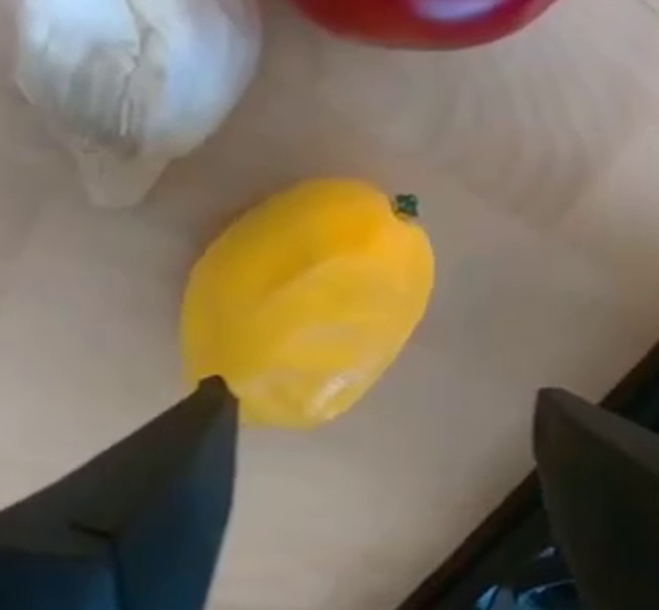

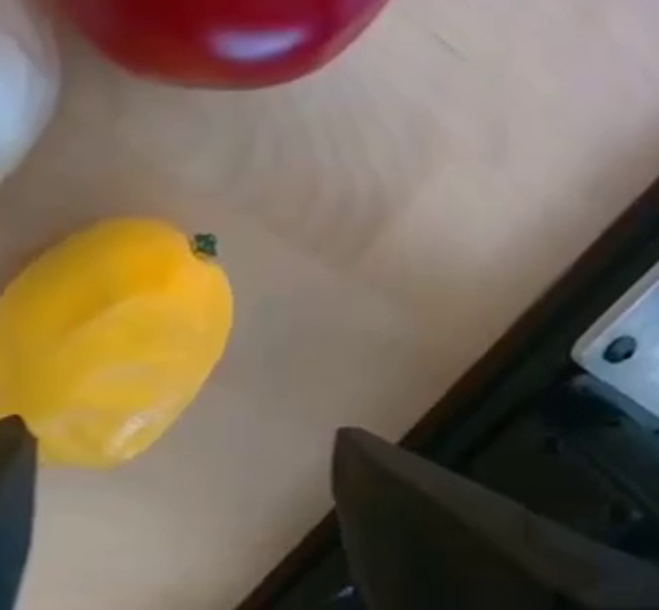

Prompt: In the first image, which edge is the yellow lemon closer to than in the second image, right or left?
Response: right

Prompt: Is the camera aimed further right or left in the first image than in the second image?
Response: left

